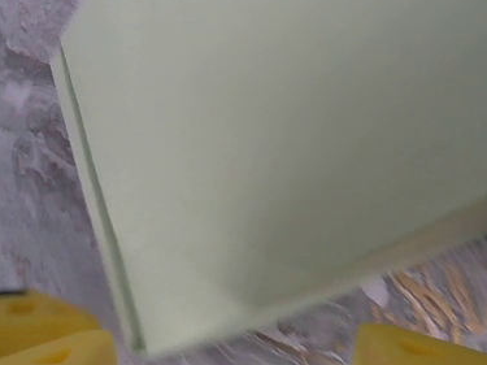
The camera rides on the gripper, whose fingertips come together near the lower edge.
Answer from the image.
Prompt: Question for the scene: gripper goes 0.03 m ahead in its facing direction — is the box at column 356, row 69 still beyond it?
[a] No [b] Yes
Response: [a]

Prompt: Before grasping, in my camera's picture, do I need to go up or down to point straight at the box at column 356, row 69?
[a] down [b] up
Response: [b]

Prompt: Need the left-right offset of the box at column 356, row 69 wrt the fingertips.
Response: Right: 0.020 m

